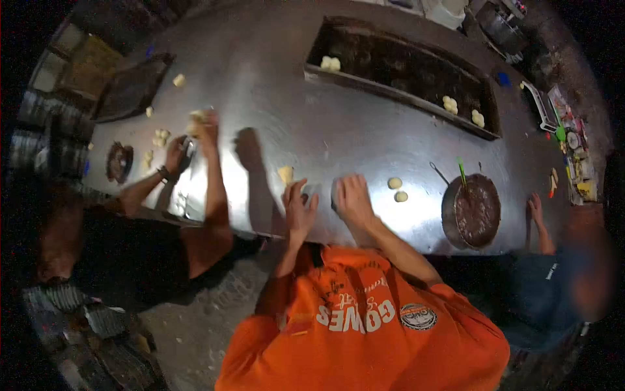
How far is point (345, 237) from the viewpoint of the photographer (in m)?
0.566

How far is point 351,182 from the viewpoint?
19.99 inches

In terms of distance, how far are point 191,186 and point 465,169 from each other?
0.990m

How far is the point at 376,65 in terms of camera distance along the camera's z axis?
0.570 m

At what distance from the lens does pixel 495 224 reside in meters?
0.518

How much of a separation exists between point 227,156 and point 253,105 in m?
0.196

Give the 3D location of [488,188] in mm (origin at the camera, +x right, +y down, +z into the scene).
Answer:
(627, -42, 514)

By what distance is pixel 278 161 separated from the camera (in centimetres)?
57.7

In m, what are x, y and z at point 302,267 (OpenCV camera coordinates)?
(-0.028, 0.167, 0.476)

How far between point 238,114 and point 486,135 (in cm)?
94.8

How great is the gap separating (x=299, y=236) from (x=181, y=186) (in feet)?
1.552

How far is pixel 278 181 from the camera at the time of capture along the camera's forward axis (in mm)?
567

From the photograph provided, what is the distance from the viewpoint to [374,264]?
1.267 ft

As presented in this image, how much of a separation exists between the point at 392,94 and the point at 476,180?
16.23 inches

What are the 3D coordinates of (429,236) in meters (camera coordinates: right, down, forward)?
(0.362, 0.115, 0.547)

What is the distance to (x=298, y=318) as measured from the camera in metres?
0.251

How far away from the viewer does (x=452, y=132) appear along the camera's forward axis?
0.567 meters
